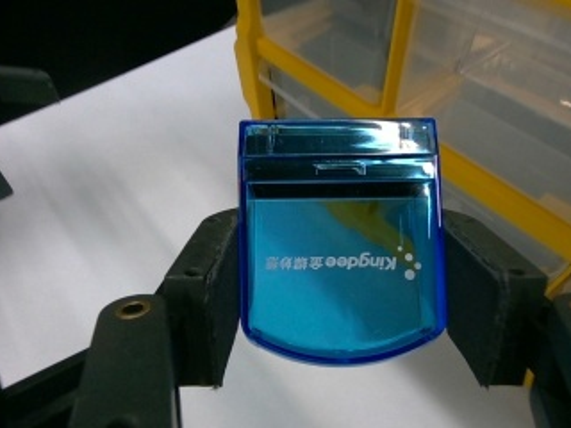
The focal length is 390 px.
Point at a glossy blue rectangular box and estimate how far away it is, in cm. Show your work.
Location: (343, 248)
Endpoints: (339, 120), (344, 362)
Size in the image = √((344 - 339)² + (362 - 120)²) = 242 px
Physical size ≈ 5.4 cm
Distance = focal length · physical size / size in the image = 390 · 5.4 / 242 = 8.7 cm
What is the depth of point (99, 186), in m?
0.366
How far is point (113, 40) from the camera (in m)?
1.216
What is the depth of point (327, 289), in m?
0.085
